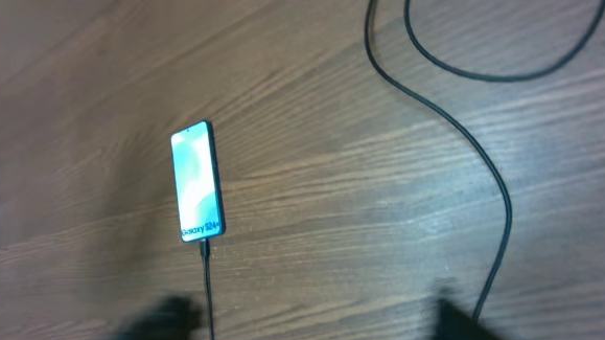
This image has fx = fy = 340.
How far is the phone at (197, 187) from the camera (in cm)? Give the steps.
Physical span ≈ 15.5 cm
Edges: (191, 126), (203, 237)
Span in the image = √((203 - 191)² + (237 - 126)²) = 112 px
Depth = focal length × physical span / span in the image = 340 × 15.5 / 112 = 47.1 cm
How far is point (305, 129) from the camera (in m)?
0.399
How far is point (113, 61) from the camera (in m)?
0.589
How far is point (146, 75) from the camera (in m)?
0.543
